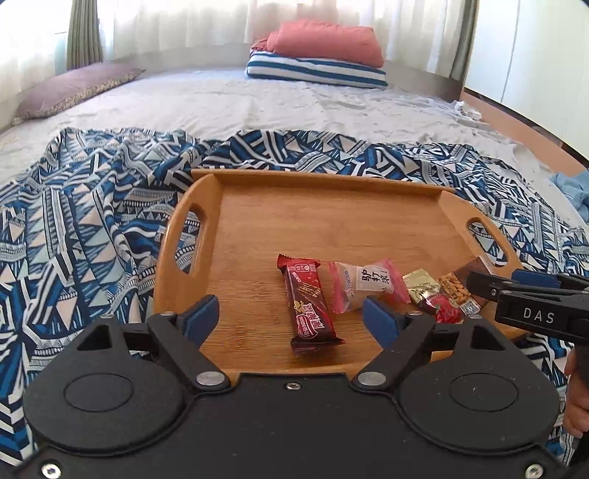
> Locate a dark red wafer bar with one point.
310,306
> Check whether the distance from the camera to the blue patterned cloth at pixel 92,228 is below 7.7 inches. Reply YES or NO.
NO.
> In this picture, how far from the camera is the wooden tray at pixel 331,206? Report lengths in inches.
Roughly 12.5 inches.
